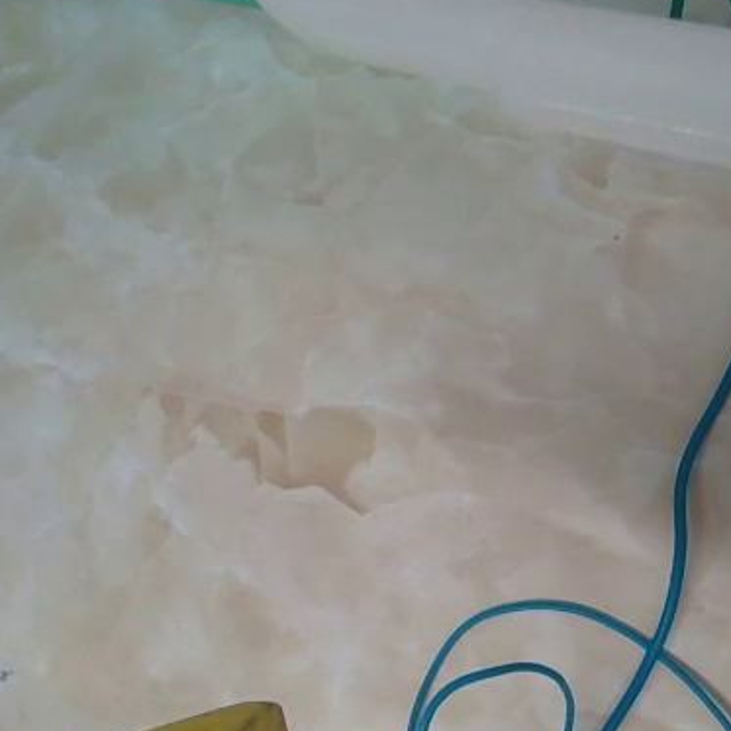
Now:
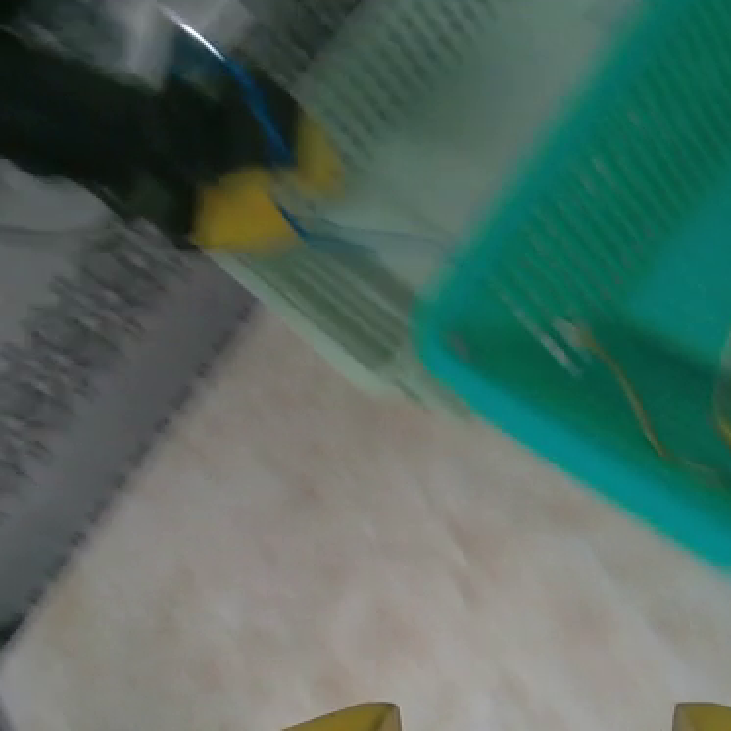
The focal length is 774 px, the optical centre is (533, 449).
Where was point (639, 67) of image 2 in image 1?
out of view
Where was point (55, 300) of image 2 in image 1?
out of view
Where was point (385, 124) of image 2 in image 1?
out of view
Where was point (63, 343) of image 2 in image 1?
out of view
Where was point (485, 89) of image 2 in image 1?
out of view
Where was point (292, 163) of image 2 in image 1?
moved
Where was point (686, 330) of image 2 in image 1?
out of view
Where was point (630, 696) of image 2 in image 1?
[98, 301]
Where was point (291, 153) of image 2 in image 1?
moved
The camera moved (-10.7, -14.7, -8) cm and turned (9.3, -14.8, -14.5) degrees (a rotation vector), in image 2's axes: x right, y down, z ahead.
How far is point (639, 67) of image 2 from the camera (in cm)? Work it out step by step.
Same point in image 1: out of view, so can't triangulate
Depth by eye ≈ 38.5 cm
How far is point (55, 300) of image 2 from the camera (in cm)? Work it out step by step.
Same point in image 1: out of view, so can't triangulate
Depth by eye ≈ 55.6 cm
